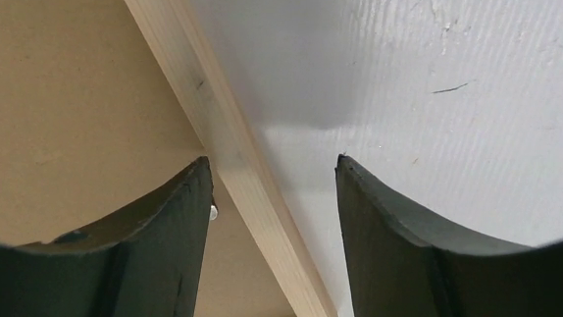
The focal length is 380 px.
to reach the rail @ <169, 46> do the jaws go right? No.
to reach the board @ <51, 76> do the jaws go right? No.
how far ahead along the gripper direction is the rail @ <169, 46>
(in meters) 0.023 m.
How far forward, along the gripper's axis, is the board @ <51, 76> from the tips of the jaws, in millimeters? 29 mm.
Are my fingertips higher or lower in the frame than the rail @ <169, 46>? Lower.
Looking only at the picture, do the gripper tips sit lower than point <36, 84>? Yes.
